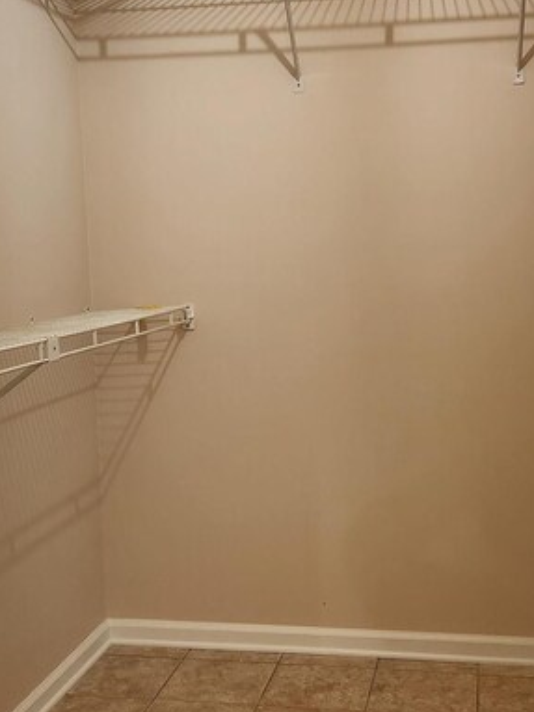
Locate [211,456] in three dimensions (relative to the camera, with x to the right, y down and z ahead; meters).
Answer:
(-0.18, 0.33, 3.11)

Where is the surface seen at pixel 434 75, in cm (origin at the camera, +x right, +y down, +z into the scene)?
(49, -82, 285)

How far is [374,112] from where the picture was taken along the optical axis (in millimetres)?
2895

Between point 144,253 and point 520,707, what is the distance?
5.85 feet

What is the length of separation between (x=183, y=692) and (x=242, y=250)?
137 centimetres

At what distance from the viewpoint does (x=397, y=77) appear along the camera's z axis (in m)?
2.88

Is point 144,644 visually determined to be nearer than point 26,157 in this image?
No

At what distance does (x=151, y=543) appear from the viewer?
3182mm

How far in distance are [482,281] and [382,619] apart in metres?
1.13

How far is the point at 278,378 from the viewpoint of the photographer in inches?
120

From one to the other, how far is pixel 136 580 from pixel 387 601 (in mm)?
847

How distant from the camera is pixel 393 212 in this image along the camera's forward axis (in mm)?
2905

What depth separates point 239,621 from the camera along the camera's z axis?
10.3 feet

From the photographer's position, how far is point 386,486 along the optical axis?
300cm

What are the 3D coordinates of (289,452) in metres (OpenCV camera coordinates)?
(0.07, 0.31, 3.05)

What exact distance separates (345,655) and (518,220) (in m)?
1.48

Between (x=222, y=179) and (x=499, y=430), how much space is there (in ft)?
3.78

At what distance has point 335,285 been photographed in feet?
9.72

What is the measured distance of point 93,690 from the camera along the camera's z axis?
290cm
